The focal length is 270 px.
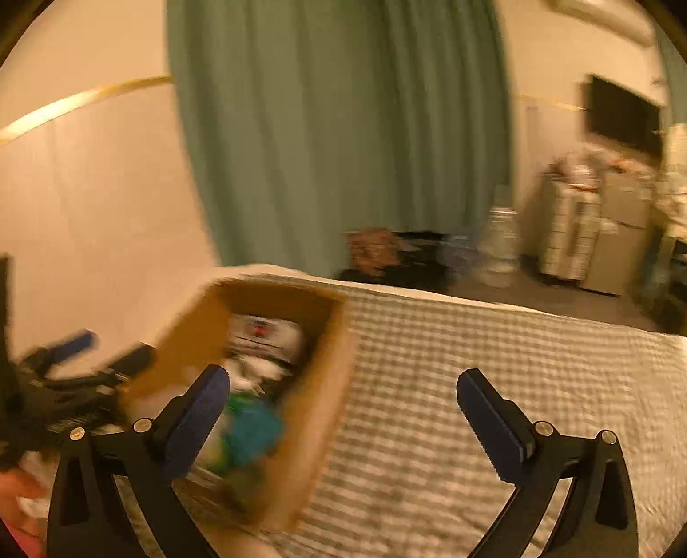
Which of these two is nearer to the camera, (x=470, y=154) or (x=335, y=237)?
(x=335, y=237)

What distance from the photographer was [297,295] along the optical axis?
1.032 feet

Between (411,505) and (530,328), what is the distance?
0.32 metres

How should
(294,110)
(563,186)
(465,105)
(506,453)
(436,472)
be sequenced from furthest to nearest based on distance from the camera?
(465,105) → (563,186) → (294,110) → (436,472) → (506,453)

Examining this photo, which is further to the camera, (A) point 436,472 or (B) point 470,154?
(B) point 470,154

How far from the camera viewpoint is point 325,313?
1.026ft

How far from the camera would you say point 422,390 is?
32.7cm

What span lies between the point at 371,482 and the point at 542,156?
1843 mm

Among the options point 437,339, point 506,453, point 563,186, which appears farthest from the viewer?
point 563,186

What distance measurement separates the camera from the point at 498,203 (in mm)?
1557

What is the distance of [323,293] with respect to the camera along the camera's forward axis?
0.982 feet

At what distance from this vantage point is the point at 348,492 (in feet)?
0.75

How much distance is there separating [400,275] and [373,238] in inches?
10.92

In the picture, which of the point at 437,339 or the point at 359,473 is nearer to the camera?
the point at 359,473

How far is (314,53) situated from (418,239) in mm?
1367

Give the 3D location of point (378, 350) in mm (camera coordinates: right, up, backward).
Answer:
(51, -106, -395)

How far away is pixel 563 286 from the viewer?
1240 mm

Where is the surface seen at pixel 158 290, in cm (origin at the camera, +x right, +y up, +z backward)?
(-39.7, -2.2, -49.0)

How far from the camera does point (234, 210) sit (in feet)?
2.41

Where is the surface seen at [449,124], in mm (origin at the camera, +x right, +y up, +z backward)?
(679, 1002, -1468)

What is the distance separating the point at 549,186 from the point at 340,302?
157.6 cm

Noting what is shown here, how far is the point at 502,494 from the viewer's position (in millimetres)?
187

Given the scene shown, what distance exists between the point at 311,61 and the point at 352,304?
3.381 ft
